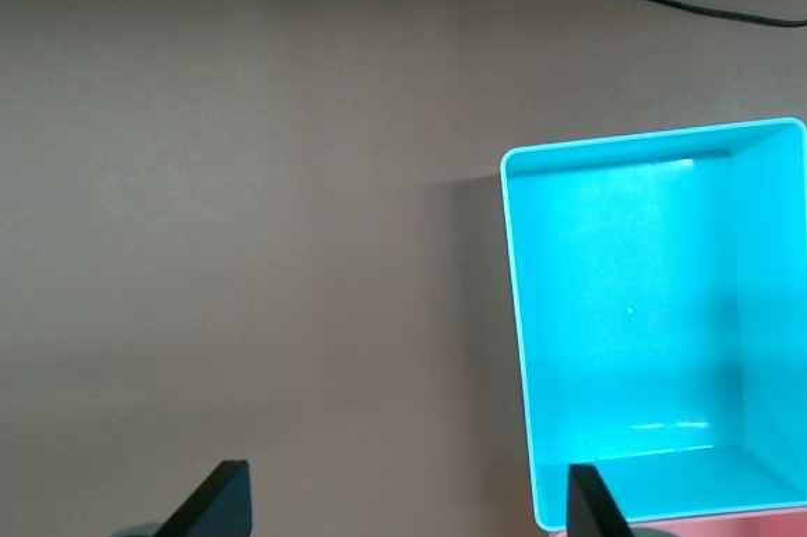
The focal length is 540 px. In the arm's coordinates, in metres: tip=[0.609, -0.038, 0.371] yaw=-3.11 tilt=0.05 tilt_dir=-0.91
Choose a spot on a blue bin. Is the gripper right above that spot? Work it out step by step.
Blue bin: at (662, 246)
Spot straight below the gripper: (445, 310)
Gap right in the picture ~ 0.212 m
Gap up in the picture ~ 0.060 m
Picture right, in the arm's axes = (cos(yaw), sin(yaw)) = (cos(-3.11), sin(-3.11)) = (-1.000, -0.032)
Picture up, in the arm's axes = (-sin(yaw), cos(yaw)) = (0.032, -1.000)
Move = gap right * picture right + gap up * picture up = 0.212 * (-1.000, -0.032) + 0.060 * (0.032, -1.000) = (-0.210, -0.067) m
Goal = tip + move = (0.609, -0.038) + (-0.210, -0.067) = (0.399, -0.105) m
Distance to move = sqrt((-0.210)**2 + (-0.067)**2) = 0.220 m
Lined up (within 0.02 m)? 0.220 >= 0.02, so no
